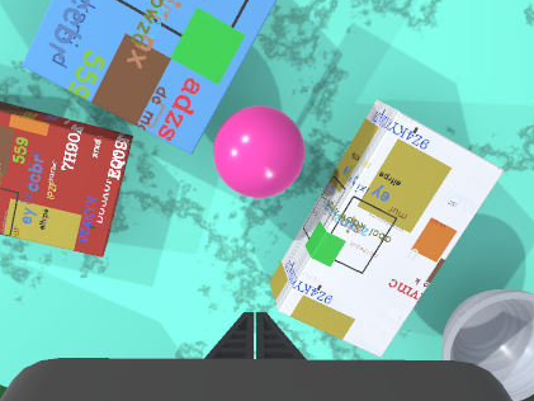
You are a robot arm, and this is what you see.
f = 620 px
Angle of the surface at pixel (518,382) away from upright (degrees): 20
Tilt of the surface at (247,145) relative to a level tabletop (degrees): 29
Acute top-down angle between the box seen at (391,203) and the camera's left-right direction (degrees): 61
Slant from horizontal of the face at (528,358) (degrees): 62
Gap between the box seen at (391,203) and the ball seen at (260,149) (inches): 1.2
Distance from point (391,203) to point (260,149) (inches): 3.6
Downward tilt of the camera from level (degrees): 71
